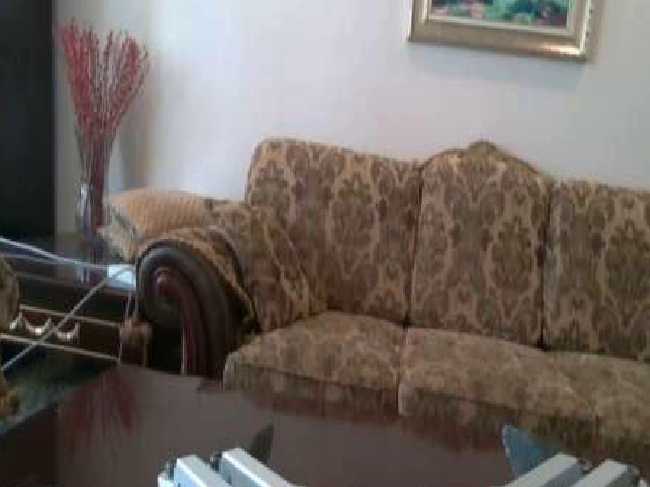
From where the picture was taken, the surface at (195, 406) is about 0.92 meters away.
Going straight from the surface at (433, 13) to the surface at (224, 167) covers 1.13 meters.
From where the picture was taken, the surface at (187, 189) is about 2.42 meters away.
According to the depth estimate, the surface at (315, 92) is 2.28 meters from the camera.
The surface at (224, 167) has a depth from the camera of 2.38 meters.
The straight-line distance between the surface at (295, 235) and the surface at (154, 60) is 1.06 meters.
